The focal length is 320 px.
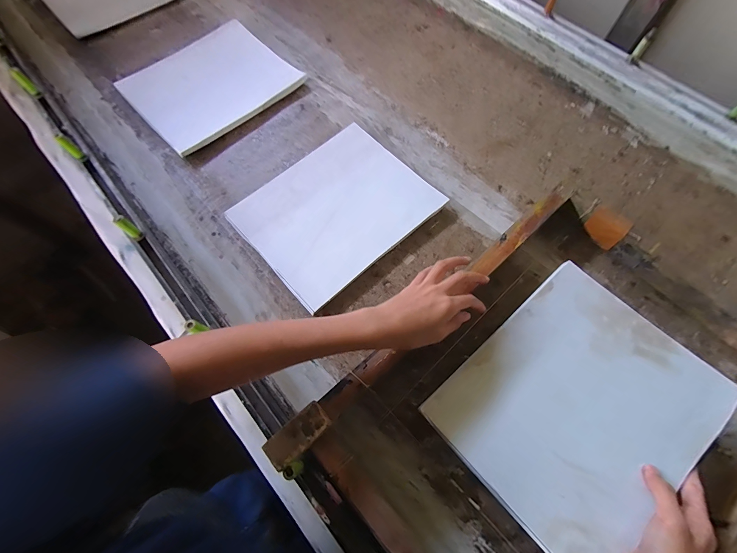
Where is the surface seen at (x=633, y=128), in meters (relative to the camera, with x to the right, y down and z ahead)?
(0.477, -0.267, 0.585)

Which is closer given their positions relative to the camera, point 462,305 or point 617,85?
point 462,305

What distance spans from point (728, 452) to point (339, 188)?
1.957 ft

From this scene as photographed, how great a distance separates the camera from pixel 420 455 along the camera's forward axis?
1.271 ft

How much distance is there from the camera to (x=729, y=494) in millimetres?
352

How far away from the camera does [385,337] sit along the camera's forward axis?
33.0 centimetres

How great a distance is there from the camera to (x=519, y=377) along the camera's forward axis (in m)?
0.379

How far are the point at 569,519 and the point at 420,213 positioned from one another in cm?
39.7

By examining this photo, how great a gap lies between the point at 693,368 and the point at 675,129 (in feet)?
1.532

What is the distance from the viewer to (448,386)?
385 mm

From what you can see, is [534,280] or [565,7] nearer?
[534,280]

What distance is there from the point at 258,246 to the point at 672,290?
1.884 ft

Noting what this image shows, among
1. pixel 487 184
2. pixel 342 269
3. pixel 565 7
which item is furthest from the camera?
pixel 565 7

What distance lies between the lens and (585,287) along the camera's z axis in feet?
1.341

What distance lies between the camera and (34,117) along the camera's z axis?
57.9cm

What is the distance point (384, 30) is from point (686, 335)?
766 millimetres

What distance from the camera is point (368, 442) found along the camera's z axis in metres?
0.387

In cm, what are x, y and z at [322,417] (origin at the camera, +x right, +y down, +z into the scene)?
(-4.9, 14.8, 34.3)

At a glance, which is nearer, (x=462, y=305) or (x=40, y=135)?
(x=462, y=305)

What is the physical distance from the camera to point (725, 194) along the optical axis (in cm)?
52.9

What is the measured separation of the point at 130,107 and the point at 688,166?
986 mm

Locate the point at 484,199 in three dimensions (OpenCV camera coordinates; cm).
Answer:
(18.8, -12.5, 52.8)

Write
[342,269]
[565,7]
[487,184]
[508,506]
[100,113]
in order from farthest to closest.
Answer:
[565,7] > [100,113] > [487,184] > [342,269] > [508,506]
